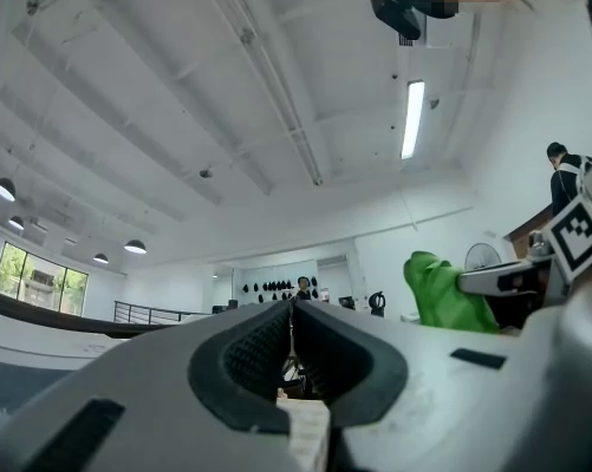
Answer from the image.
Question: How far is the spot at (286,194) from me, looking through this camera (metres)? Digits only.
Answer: 3.78

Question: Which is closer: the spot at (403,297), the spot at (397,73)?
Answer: spot at (397,73)

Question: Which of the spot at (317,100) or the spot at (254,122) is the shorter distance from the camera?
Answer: spot at (317,100)

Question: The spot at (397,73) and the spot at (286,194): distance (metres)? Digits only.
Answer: 2.94

